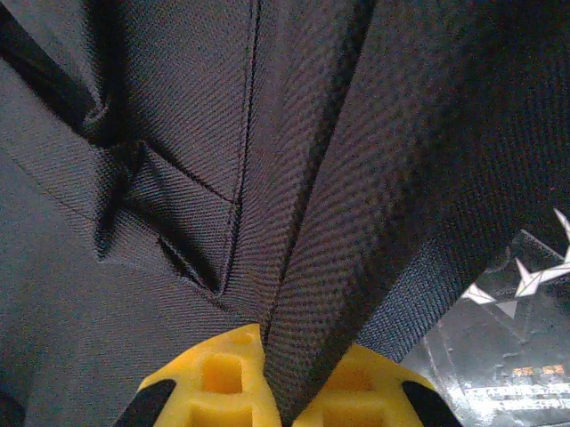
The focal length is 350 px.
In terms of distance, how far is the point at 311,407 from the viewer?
0.185 feet

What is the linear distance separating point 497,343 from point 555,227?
2.15 inches

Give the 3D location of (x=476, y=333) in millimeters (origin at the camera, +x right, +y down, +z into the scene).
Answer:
(82, 54, 152)

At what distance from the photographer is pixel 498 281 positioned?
0.145m

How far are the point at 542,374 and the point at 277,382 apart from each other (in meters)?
0.135

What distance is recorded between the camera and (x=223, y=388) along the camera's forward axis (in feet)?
0.236

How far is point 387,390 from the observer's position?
60 mm

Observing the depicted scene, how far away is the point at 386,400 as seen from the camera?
0.058m

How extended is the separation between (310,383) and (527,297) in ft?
0.403

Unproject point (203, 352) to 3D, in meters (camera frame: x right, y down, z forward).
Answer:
(-0.018, 0.030, 0.073)

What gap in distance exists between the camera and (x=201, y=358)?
71 millimetres

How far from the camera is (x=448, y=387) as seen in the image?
6.33 inches

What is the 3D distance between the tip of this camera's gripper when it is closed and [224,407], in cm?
3.7

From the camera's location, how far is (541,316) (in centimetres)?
13.7

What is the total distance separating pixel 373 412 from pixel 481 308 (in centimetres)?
11.5

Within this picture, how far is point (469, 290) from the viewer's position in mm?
151

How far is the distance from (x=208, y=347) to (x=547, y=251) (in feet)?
0.434

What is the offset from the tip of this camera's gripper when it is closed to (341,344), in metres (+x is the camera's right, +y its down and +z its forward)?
(0.008, -0.014, -0.038)

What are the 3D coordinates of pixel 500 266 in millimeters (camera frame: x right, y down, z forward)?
(88, 23, 144)
